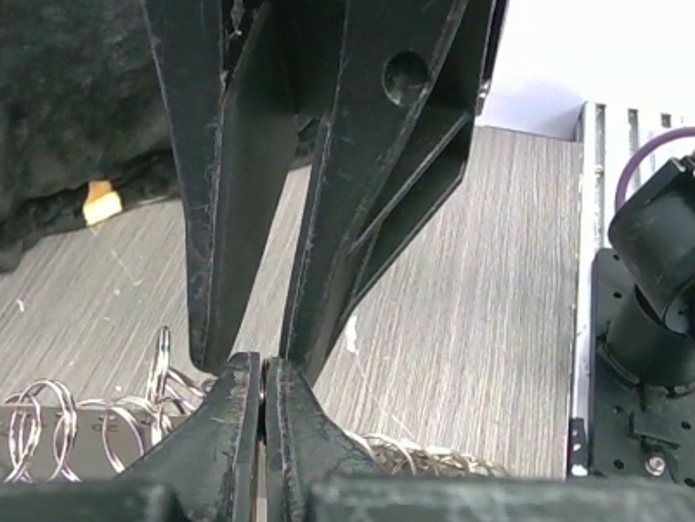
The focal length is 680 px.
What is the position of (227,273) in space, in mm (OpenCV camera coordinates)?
(-27, 3, 154)

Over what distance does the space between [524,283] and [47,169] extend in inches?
14.59

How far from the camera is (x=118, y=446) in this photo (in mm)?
399

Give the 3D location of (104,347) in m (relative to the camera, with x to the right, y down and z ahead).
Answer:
(-0.172, 0.062, 0.465)

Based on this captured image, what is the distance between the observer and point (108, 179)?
548 millimetres

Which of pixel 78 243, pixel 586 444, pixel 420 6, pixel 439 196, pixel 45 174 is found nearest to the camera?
pixel 420 6

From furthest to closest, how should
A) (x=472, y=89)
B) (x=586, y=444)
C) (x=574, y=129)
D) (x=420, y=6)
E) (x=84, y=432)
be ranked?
(x=574, y=129) > (x=586, y=444) > (x=84, y=432) > (x=472, y=89) > (x=420, y=6)

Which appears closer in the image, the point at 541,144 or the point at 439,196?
the point at 439,196

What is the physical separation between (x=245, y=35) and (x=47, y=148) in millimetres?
392

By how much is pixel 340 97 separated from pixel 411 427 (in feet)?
1.135

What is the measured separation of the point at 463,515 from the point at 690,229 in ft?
1.268

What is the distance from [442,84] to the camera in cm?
15.6

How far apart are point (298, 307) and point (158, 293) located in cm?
38.1

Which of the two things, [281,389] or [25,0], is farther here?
[25,0]

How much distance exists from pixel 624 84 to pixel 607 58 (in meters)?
0.034

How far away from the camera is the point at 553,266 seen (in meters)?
0.552

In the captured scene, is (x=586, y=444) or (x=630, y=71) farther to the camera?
(x=630, y=71)

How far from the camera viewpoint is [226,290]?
15.5 centimetres

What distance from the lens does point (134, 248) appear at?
0.533 meters

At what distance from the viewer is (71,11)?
1.471 feet

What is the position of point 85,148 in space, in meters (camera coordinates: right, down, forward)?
(-0.197, -0.085, 0.498)

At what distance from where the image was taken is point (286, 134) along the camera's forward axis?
0.175 meters

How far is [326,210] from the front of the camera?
0.138m
